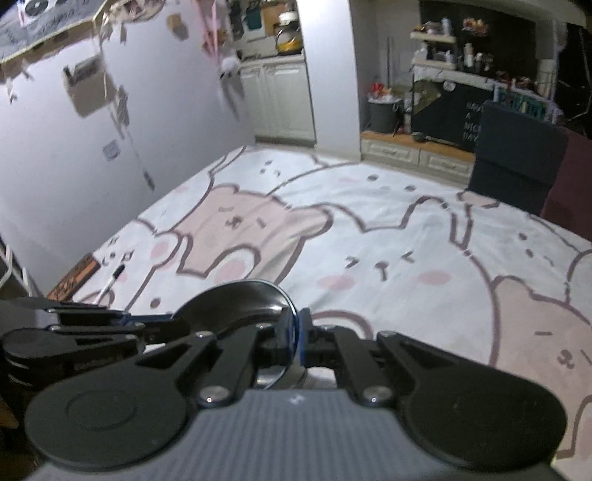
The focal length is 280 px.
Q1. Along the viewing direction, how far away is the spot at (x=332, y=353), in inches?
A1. 3.6in

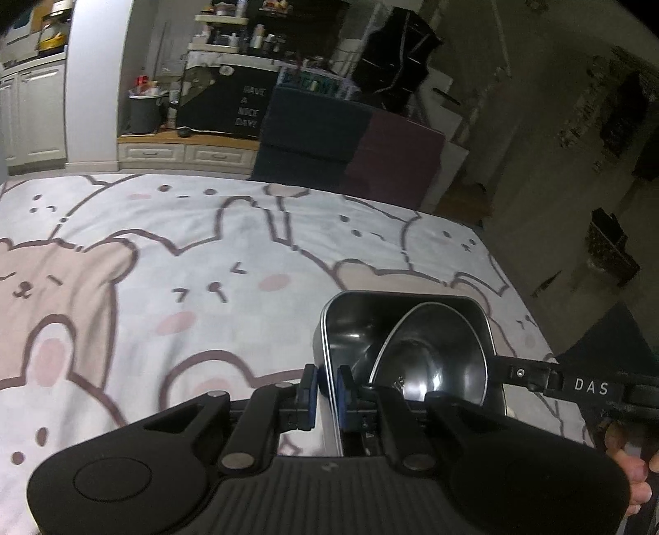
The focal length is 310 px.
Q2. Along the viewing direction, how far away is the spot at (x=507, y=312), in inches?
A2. 22.4in

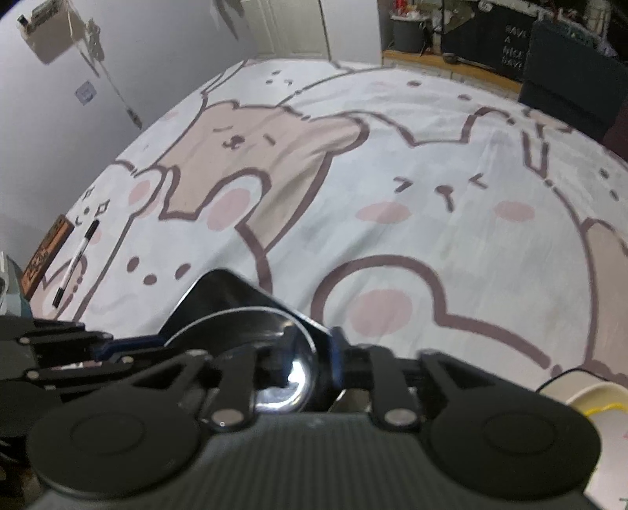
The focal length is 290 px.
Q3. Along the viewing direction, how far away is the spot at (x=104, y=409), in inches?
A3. 1.9in

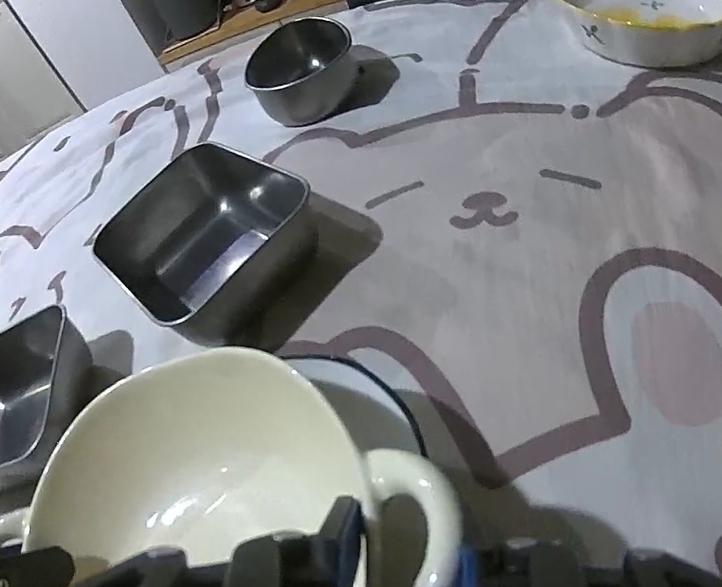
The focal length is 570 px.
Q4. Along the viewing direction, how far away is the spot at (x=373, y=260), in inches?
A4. 12.2in

